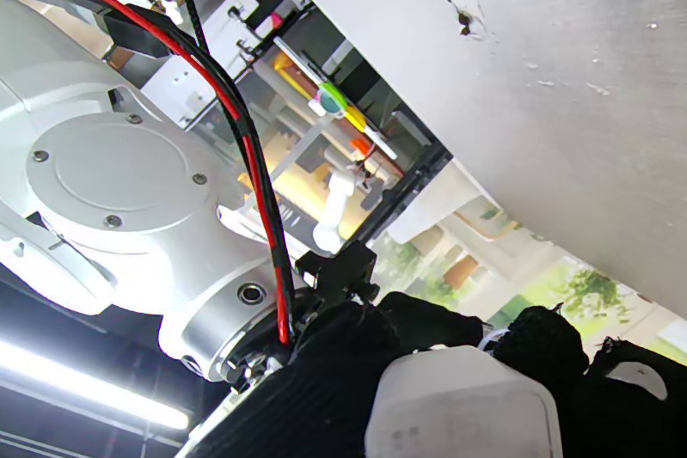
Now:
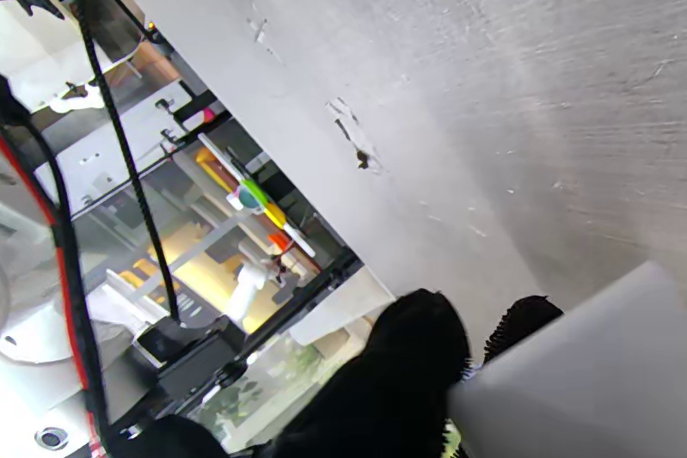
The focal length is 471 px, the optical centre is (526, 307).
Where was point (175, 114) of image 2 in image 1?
[247, 22]
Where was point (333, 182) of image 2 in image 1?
[426, 60]
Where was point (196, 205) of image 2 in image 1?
[281, 116]
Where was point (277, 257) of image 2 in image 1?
[361, 163]
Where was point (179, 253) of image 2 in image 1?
[274, 164]
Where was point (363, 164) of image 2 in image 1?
[464, 29]
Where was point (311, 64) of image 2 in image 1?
out of view
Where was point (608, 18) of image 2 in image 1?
out of view
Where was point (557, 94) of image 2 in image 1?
out of view
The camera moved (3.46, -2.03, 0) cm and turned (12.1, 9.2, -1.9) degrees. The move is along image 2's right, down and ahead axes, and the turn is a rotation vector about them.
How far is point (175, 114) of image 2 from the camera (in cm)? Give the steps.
Match in image 1: (247, 22)
Lens distortion: small
With the camera's turn undone = (247, 22) rotated by (-12.1, -9.2, 1.9) degrees = (179, 112)
Disparity in x = 179 - 175 = 4 px, too small to triangulate
Estimated depth: about 357.7 cm
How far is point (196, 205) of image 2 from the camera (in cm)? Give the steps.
Match in image 1: (281, 116)
Lens distortion: small
With the camera's turn undone = (281, 116) rotated by (-12.1, -9.2, 1.9) degrees = (201, 202)
Disparity in x = 201 - 196 = 5 px, too small to triangulate
Estimated depth: about 239.1 cm
